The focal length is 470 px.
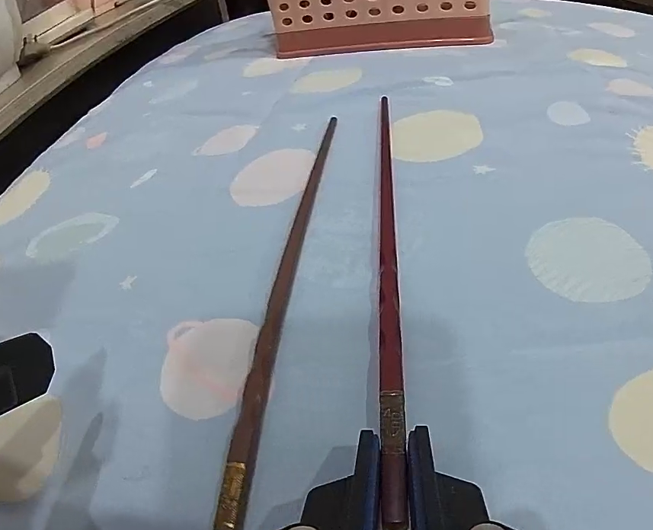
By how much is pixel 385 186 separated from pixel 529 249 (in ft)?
0.231

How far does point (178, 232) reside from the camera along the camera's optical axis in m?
0.222

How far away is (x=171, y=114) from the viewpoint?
0.343m

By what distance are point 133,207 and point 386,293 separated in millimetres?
167

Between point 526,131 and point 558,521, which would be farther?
point 526,131

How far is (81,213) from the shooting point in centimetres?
26.7

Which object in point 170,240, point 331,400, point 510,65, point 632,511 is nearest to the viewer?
point 632,511

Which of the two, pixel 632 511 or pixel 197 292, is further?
pixel 197 292

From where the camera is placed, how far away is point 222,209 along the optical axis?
0.744 feet

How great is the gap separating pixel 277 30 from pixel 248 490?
36.9cm

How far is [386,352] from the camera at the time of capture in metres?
0.140

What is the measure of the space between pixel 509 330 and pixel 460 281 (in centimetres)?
2.7

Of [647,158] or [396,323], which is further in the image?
[647,158]

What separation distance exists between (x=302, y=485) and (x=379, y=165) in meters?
0.154

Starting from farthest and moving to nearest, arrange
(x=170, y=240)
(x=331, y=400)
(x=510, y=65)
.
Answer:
(x=510, y=65) > (x=170, y=240) > (x=331, y=400)

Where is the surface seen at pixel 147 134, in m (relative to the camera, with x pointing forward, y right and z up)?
(0.326, -0.134, 0.099)

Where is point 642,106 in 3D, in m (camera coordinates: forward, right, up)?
(0.230, 0.186, 0.105)

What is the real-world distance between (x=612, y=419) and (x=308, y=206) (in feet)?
0.490

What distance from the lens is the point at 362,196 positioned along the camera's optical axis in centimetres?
20.9

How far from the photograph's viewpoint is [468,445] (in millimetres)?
118

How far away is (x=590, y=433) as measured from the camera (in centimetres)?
11.0

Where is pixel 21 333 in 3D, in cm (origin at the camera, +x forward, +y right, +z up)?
(20.1, -15.6, -2.8)

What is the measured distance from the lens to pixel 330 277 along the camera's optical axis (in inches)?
6.93
